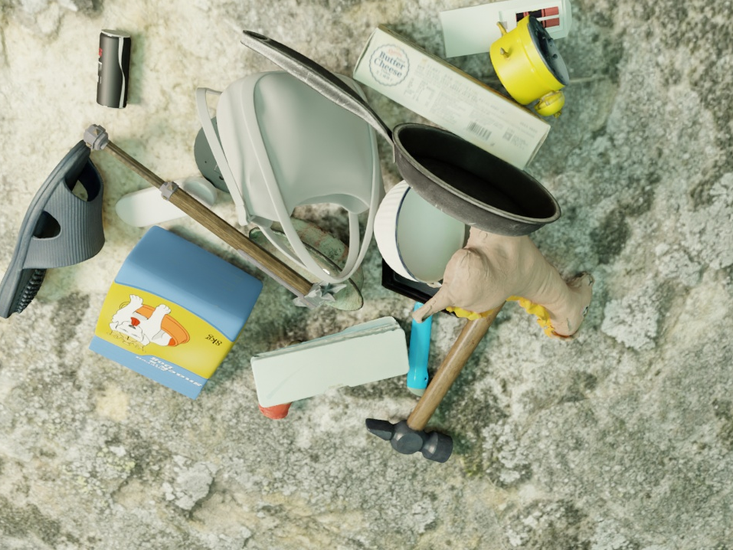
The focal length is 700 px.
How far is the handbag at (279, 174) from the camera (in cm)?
74.0
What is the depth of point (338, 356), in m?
0.87
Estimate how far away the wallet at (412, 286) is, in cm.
86.0
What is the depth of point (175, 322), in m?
0.83
